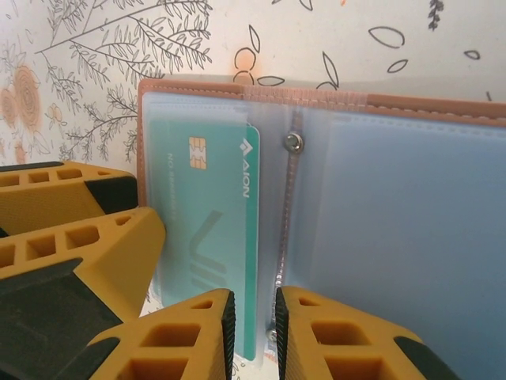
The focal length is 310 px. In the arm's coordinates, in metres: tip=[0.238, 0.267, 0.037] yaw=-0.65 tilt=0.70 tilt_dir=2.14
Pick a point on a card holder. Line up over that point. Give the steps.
Card holder: pixel (382, 207)
Going straight down, the gripper lands at: (290, 277)
Offset right in the image ≈ 0.028 m
Offset up in the image ≈ 0.030 m
Image right, in the arm's axes = (cos(yaw), sin(yaw)) = (cos(-0.65), sin(-0.65)) = (0.796, -0.605)
Image up, in the arm's axes = (-sin(yaw), cos(yaw)) = (0.605, 0.796)
Move = offset right · image right + offset up · image up = 0.028 · (0.796, -0.605) + 0.030 · (0.605, 0.796) = (0.040, 0.007) m
New position = tip + move = (0.238, 0.267) + (0.040, 0.007) = (0.278, 0.274) m
Distance to move = √(0.040² + 0.007²) = 0.041 m
Already lined up (within 0.02 m)? 0.041 ≥ 0.02, so no
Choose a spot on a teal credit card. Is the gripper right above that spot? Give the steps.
Teal credit card: pixel (202, 165)
Going straight down, the gripper lands at: (290, 277)
Offset right in the image ≈ -0.034 m
Offset up in the image ≈ 0.037 m
Image right, in the arm's axes = (cos(yaw), sin(yaw)) = (cos(-0.65), sin(-0.65)) = (0.796, -0.605)
Image up, in the arm's axes = (-sin(yaw), cos(yaw)) = (0.605, 0.796)
Move = offset right · image right + offset up · image up = -0.034 · (0.796, -0.605) + 0.037 · (0.605, 0.796) = (-0.005, 0.050) m
New position = tip + move = (0.238, 0.267) + (-0.005, 0.050) = (0.233, 0.317) m
Distance to move = √((-0.005)² + 0.050²) = 0.050 m
Lined up (within 0.02 m)? 0.050 ≥ 0.02, so no
